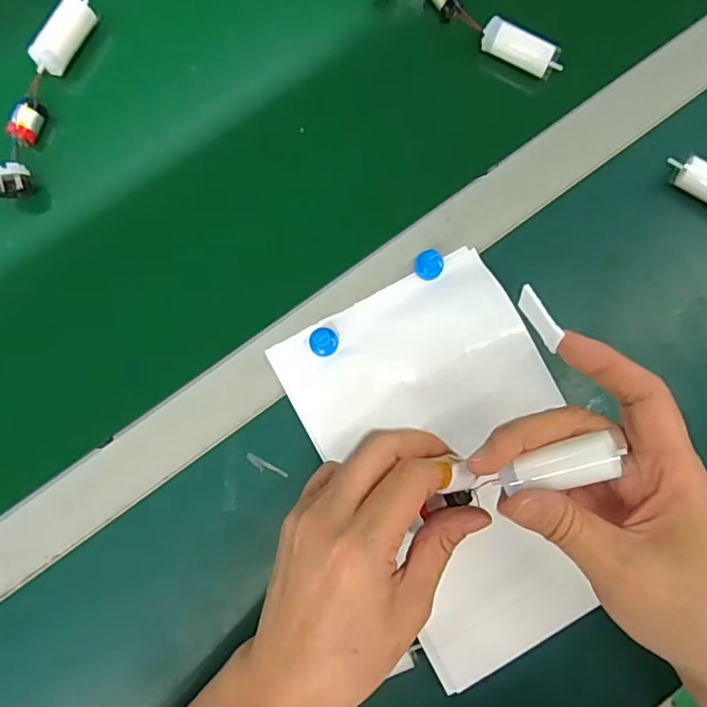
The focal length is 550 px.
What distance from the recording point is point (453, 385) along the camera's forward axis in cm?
35.4

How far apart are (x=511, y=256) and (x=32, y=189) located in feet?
1.051

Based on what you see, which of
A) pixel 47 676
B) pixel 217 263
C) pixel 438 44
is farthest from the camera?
pixel 217 263

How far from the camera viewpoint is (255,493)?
0.353m

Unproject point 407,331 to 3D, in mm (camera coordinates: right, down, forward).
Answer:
(37, -14, 366)

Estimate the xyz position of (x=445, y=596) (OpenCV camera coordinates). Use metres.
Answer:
(0.056, 0.147, 0.323)

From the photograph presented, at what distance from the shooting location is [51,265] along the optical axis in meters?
0.416

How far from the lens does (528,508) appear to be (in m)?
0.222

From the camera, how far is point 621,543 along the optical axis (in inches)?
8.66

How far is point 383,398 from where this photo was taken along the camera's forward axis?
0.360 metres

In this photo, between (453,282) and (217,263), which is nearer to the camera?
(453,282)

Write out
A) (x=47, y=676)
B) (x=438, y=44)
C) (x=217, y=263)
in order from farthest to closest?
(x=217, y=263)
(x=438, y=44)
(x=47, y=676)

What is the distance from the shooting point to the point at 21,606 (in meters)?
0.352

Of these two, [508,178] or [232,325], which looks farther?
[232,325]

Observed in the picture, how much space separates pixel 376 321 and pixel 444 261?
0.200 feet

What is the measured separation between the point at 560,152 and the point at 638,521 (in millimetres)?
264

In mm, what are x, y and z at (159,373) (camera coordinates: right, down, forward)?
(-166, 18, 488)

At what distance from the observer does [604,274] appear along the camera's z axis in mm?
368

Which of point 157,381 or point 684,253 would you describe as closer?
point 684,253

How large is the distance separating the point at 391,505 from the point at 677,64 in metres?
0.370

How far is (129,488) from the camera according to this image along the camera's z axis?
0.357m

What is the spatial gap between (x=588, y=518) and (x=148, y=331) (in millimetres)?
373

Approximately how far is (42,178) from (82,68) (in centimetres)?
8.3
